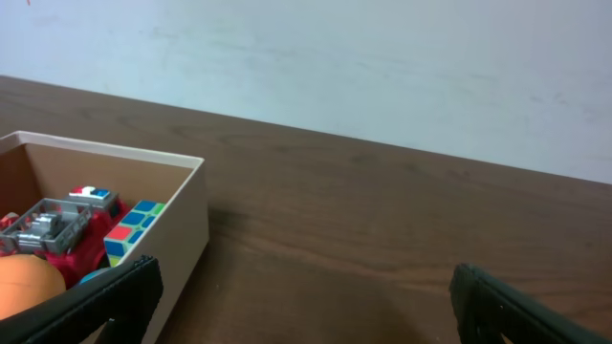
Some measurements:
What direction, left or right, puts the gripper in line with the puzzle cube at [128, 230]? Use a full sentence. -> Relative to my fingers, the puzzle cube at [128, 230] is on my left.
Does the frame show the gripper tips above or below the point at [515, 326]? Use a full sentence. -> The gripper tips appear above the point at [515, 326] in the frame.
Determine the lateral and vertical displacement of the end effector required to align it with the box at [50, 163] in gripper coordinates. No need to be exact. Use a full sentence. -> In the gripper's frame, pointing the fingers straight at the box at [50, 163] calls for a shift of 0.25 metres to the left and 0.05 metres down.
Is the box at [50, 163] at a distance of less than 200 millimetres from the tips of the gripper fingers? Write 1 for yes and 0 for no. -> 0
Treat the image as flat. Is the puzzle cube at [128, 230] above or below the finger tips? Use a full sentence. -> The puzzle cube at [128, 230] appears above the finger tips in the image.
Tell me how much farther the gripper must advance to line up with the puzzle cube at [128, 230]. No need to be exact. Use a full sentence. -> Looking down the gripper's axis, the fingertips are behind the puzzle cube at [128, 230] by 0.14 metres.
